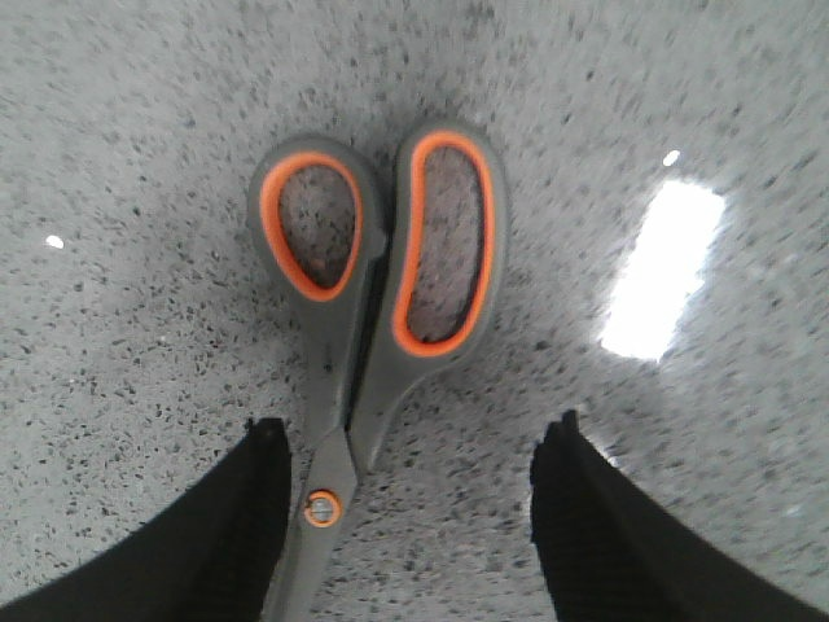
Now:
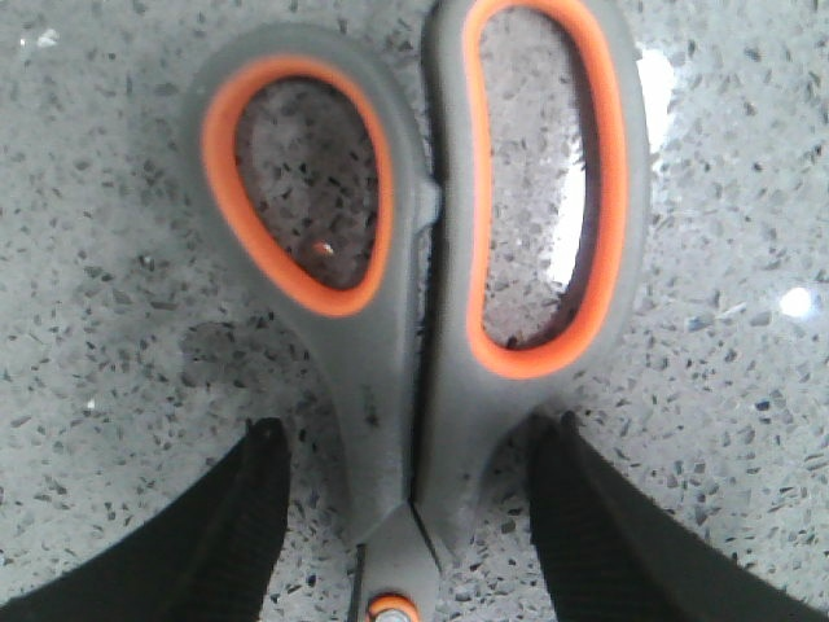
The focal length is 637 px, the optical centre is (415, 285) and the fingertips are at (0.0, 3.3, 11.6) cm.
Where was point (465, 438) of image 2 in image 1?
[382, 388]
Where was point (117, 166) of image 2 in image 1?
[211, 198]
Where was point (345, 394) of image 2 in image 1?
[314, 349]
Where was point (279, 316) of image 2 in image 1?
[286, 300]
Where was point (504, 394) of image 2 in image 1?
[409, 365]
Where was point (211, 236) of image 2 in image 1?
[256, 243]
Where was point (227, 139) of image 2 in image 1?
[276, 192]
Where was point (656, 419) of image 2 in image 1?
[511, 404]
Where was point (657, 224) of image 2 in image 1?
[519, 281]
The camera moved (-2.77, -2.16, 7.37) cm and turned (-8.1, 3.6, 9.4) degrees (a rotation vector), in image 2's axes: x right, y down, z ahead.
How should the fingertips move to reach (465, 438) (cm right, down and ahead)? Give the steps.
Match in image 1: (382, 388)
Lens distortion: small
With the camera's turn undone = (382, 388) rotated by (8.1, -3.6, -9.4) degrees = (352, 305)
Shift in y = 305 - 438 = -133 px
Pixels from centre = 305 - 285 = 20 px
Depth = (focal length * move down - pixels from centre * move ahead) / shift = (637 * (-2.16) - 20 * 7.37) / (-133) = (-1375.92 - 147.4) / (-133) = -1523.32 / (-133) = 11.5 cm
Right of the camera = (x - centre x) * depth / focal length = (465 - 415) * 11.5 / 637 = 0.9 cm
Down from the camera = (y - centre y) * depth / focal length = (438 - 285) * 11.5 / 637 = 2.8 cm
From the fingertips = (right, down, depth) - fingertips = (0.9, 2.8, 11.5) - (0.0, 3.3, 11.6) = (0.9, -0.5, -0.1) cm
Between the fingers? yes
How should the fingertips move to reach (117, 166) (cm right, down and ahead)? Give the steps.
Match in image 1: (211, 198)
Lens distortion: small
With the camera's turn undone = (211, 198) rotated by (8.1, -3.6, -9.4) degrees = (140, 141)
Shift in y = 141 - 166 = -25 px
Pixels from centre = 141 - 285 = -144 px
Depth = (focal length * move down - pixels from centre * move ahead) / shift = (637 * (-2.16) - (-144) * 7.37) / (-25) = (-1375.92 - (-1061.28)) / (-25) = -314.64 / (-25) = 12.6 cm
Right of the camera = (x - centre x) * depth / focal length = (117 - 415) * 12.6 / 637 = -5.9 cm
Down from the camera = (y - centre y) * depth / focal length = (166 - 285) * 12.6 / 637 = -2.4 cm
From the fingertips = (right, down, depth) - fingertips = (-5.9, -2.4, 12.6) - (0.0, 3.3, 11.6) = (-5.9, -5.7, 1.0) cm
Between the fingers? no
